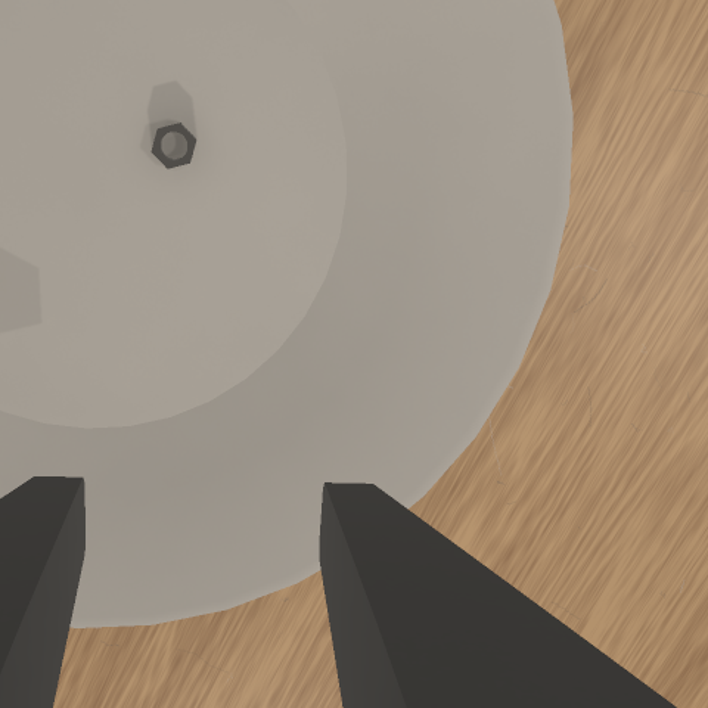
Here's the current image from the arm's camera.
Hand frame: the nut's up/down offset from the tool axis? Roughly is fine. 4 centimetres up
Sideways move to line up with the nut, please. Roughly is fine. 1 centimetre to the left
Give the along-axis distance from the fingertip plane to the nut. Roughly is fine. 10 centimetres
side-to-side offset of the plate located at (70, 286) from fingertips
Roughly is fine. 3 centimetres to the left
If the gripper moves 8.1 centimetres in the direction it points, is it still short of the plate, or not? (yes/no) yes
